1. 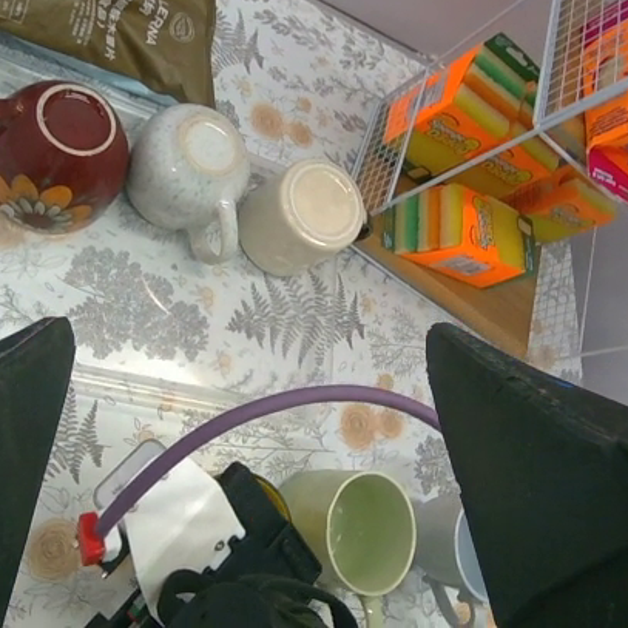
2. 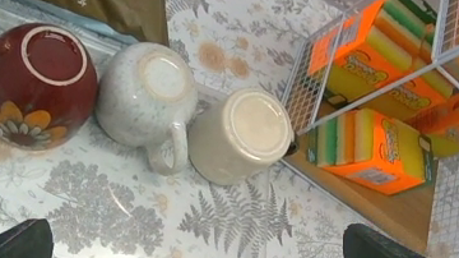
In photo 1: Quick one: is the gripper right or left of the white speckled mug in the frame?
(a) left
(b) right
b
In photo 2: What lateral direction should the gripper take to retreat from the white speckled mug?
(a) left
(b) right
b
